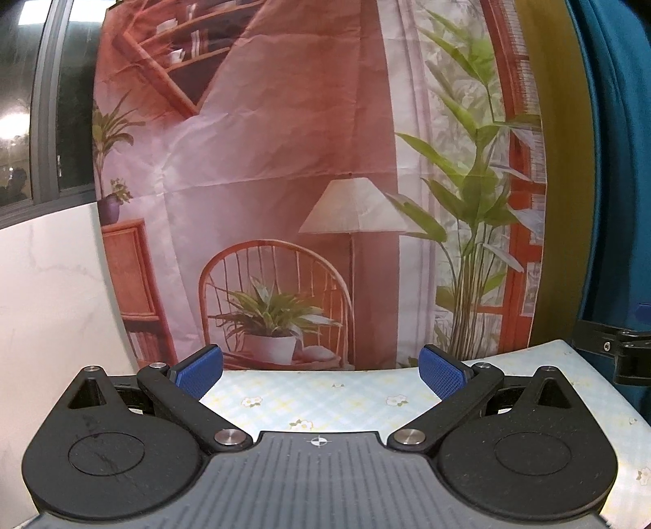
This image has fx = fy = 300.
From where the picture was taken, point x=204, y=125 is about fifty-nine centimetres away.
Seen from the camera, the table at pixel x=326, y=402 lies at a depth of fifty-seven centimetres.
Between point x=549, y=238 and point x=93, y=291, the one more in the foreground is point x=549, y=238.
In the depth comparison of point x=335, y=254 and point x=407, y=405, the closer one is point x=407, y=405.
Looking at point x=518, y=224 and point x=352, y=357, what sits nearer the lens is point x=518, y=224.
